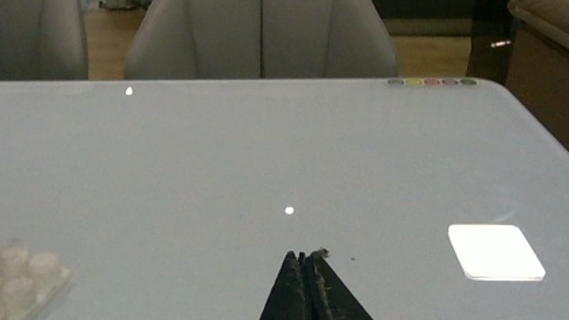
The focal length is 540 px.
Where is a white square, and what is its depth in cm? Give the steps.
Location: (492, 251)
Edge pixels: (455, 252), (534, 252)
Size in pixels = 534 - 455 = 79 px
True size ~ 7.4 cm
Depth = focal length * true size / size in pixels = 540 * 7.4 / 79 = 50.6 cm
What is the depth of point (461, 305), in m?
0.445
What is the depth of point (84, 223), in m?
0.550
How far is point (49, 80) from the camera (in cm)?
94.8
